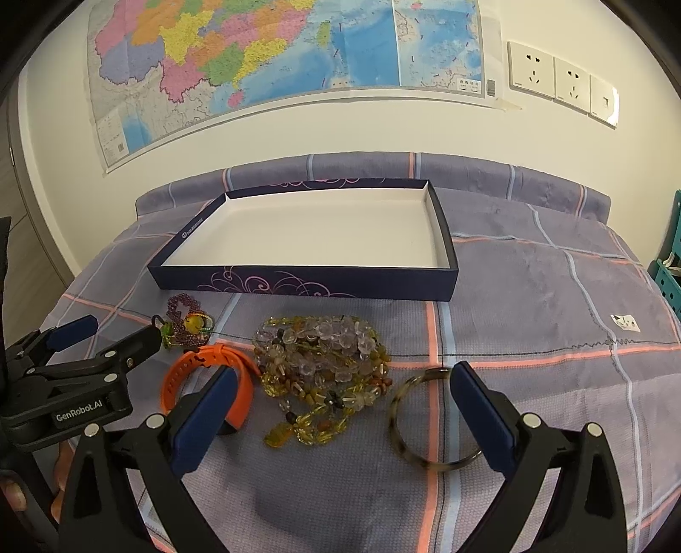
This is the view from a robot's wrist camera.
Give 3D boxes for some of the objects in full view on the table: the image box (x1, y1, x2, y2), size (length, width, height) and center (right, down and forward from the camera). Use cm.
1. beaded bracelet: [253, 316, 392, 448]; [9.6, 8.1, 2.3]; [-1.5, 4.8, 15.0] cm

